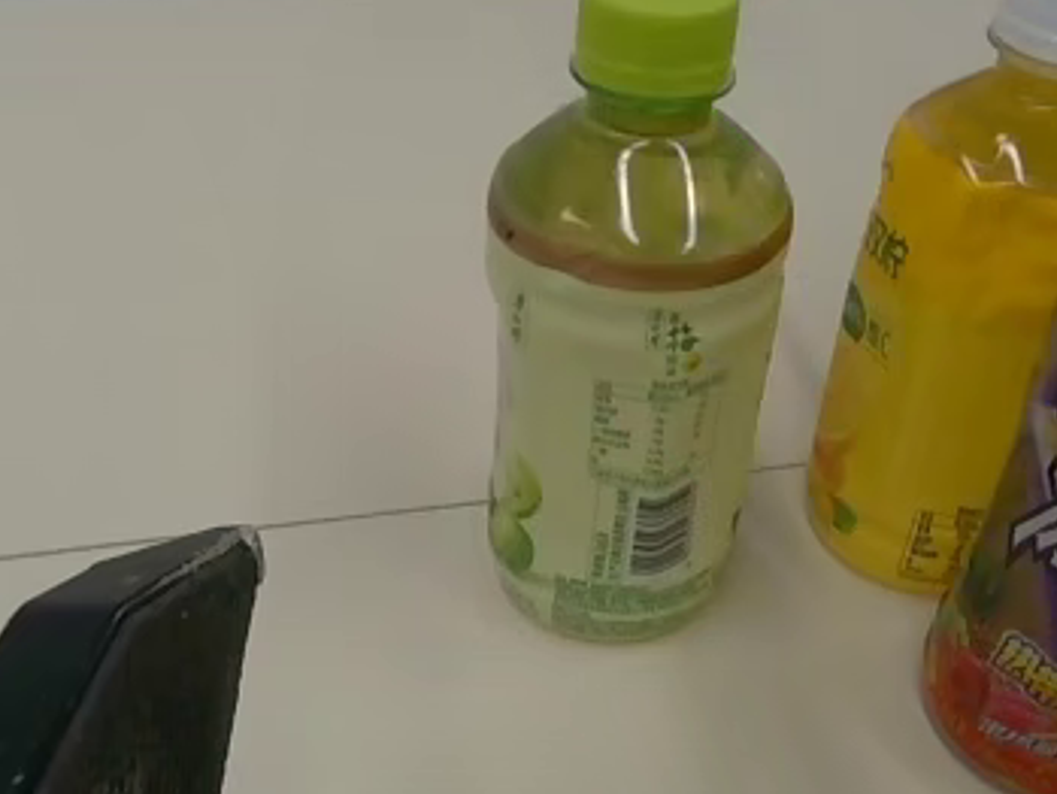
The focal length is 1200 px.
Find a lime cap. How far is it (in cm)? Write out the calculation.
Pixel: (658, 16)
Opposite edges: (580, 20), (734, 35)
Apparent size = √((734 − 580)² + (35 − 20)²) = 155 px
Real size ≈ 2.7 cm
Depth = focal length × real size ÷ apparent size = 1200 × 2.7 ÷ 155 = 20.9 cm
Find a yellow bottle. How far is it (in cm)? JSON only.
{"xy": [1028, 174], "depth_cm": 23.9}
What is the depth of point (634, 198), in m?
0.22
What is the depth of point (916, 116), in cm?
25.9
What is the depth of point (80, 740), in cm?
6.6
